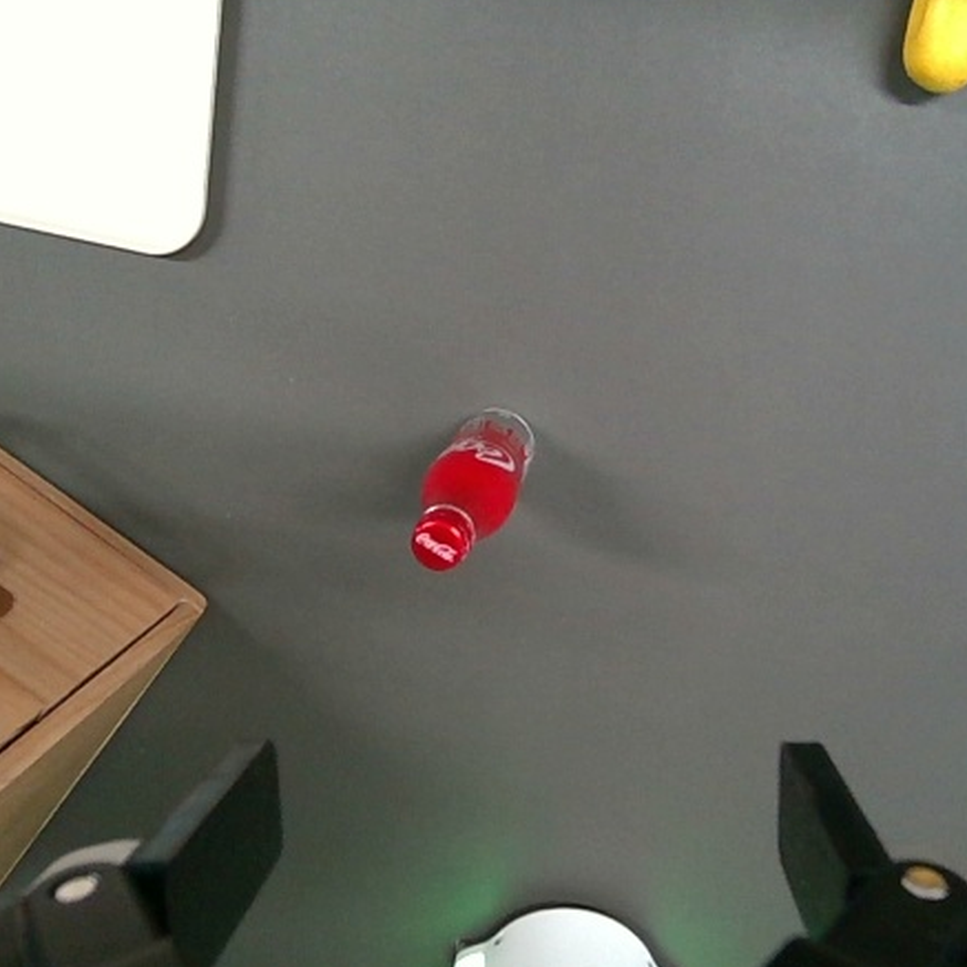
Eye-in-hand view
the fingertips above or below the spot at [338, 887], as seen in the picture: above
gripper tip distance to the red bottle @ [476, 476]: 31.5 cm
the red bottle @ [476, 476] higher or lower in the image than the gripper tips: higher
